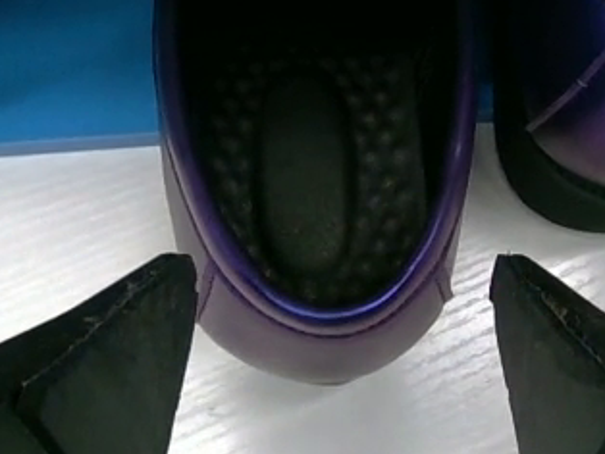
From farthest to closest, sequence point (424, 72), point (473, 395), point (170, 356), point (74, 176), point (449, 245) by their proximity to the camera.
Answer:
point (74, 176), point (473, 395), point (424, 72), point (449, 245), point (170, 356)

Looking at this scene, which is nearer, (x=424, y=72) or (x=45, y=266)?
(x=424, y=72)

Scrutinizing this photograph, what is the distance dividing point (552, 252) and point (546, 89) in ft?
0.252

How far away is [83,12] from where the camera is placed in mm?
272

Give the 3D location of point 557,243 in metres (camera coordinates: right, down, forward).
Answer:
(0.089, 0.006, 0.256)

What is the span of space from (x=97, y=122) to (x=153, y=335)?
135 millimetres

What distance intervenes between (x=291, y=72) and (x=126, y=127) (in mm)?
68

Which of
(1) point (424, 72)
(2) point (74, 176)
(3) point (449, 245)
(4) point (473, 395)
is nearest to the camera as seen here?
(3) point (449, 245)

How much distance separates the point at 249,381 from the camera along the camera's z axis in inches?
9.89

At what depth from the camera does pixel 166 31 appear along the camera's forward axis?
0.610 ft

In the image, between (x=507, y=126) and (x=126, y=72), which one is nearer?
(x=507, y=126)

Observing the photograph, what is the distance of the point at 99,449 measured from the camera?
0.118 metres

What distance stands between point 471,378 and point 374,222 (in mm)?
70

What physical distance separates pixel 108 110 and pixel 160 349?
132mm

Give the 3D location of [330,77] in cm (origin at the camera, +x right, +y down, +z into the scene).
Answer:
(0.9, -4.5, 22.5)

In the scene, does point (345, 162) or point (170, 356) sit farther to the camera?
point (345, 162)

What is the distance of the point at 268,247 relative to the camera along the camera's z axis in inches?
8.60

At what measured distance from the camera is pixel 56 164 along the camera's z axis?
10.64 inches

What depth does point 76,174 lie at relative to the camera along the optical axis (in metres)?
0.269

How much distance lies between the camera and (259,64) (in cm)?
22.7

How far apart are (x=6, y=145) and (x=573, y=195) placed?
186 millimetres

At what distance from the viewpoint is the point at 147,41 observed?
0.269m

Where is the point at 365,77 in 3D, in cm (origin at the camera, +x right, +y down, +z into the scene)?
(1.9, -4.5, 22.5)
